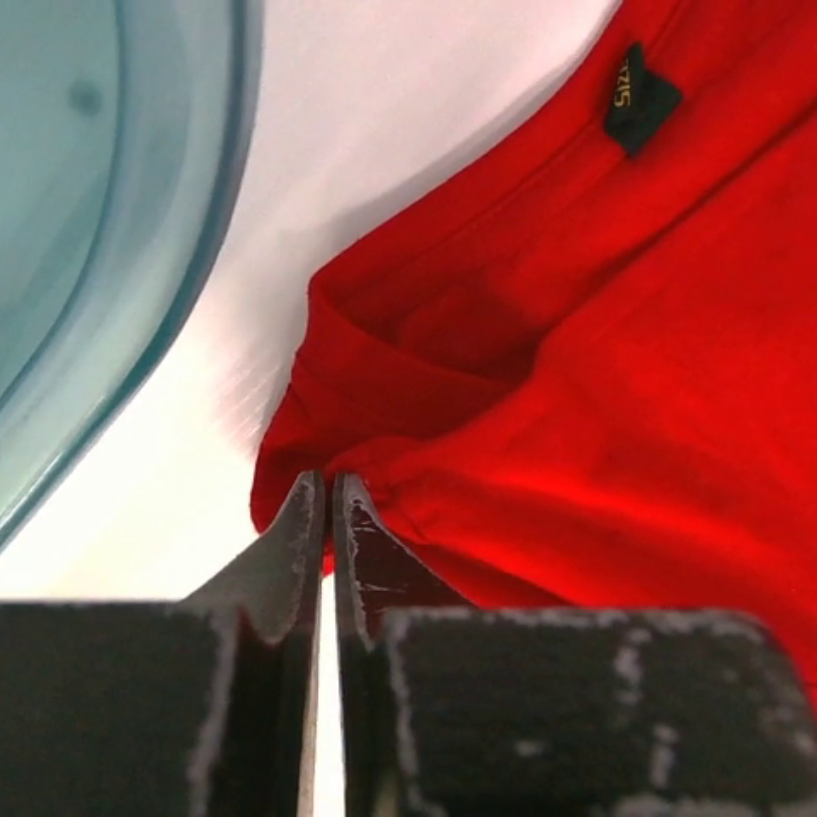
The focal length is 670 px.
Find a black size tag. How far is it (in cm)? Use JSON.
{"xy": [639, 99], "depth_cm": 14.6}
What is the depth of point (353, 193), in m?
0.163
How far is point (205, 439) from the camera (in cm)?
18.9
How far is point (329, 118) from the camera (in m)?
0.158
